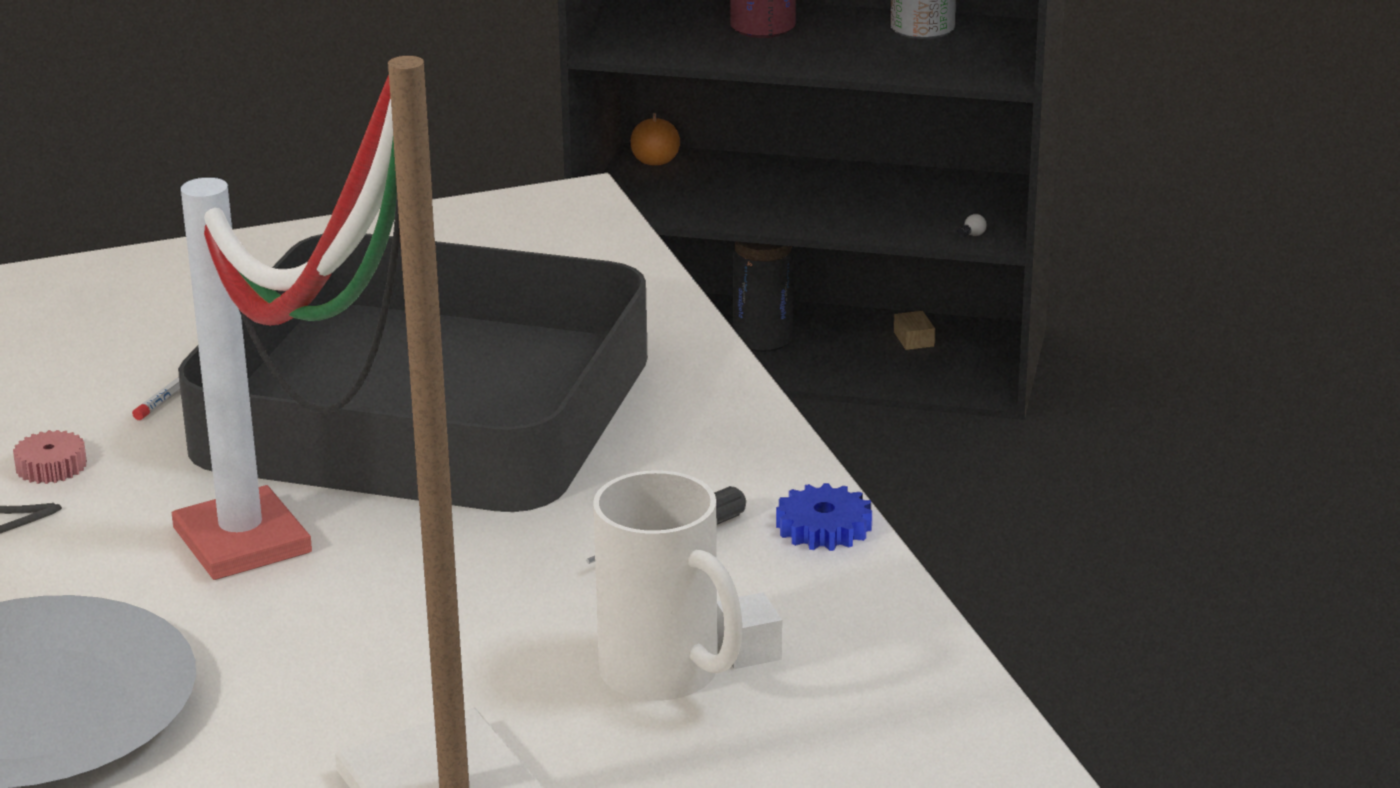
From the look of it, the gear at x=49, y=456 is 1.72 meters from the camera.
The camera depth at the mug at x=661, y=586 is 1.46 meters.
Of the point at x=313, y=470 and the point at x=1323, y=309, the one nearer the lens is the point at x=313, y=470.
Seen from the camera, the block at x=755, y=631 lies at a depth of 1.52 meters.
The distance between the camera and the point at x=1237, y=264 comes out to 3.50 meters.
Relative to the camera, the point at x=896, y=651 sits at a depth of 1.54 meters.
Along the camera's viewing axis, the point at x=332, y=465 is 1.70 meters out.
